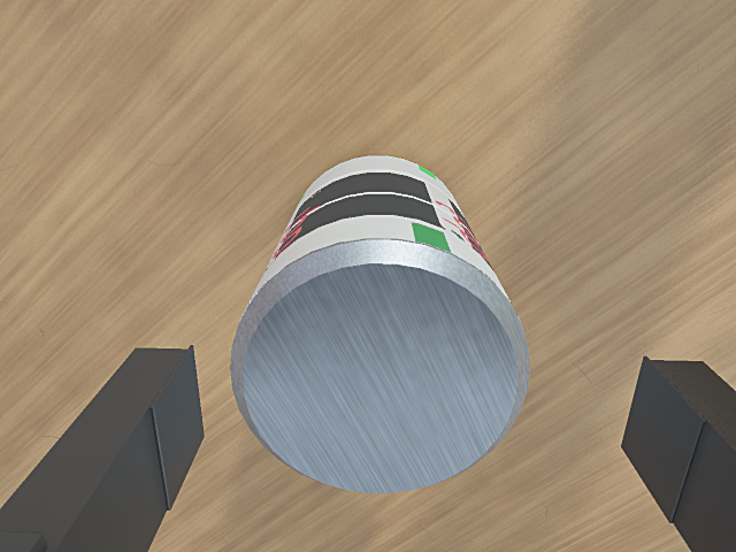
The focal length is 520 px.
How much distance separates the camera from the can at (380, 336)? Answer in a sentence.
Seen from the camera, the can at (380, 336) lies at a depth of 120 mm.
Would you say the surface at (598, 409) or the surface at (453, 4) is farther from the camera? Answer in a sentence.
Of the surface at (598, 409) and the surface at (453, 4), the more distant from the viewpoint is the surface at (598, 409).
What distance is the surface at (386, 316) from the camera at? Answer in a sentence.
The surface at (386, 316) sits 118 mm from the camera.
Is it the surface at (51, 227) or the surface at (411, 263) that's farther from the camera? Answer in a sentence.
Comparing the surface at (51, 227) with the surface at (411, 263), the object at greater depth is the surface at (51, 227).
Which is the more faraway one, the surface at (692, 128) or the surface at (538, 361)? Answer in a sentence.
Seen from the camera, of the surface at (692, 128) and the surface at (538, 361) the further one is the surface at (538, 361).
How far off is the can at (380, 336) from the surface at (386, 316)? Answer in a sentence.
A string stretched from the surface at (386, 316) to the can at (380, 336) would measure 5 mm.
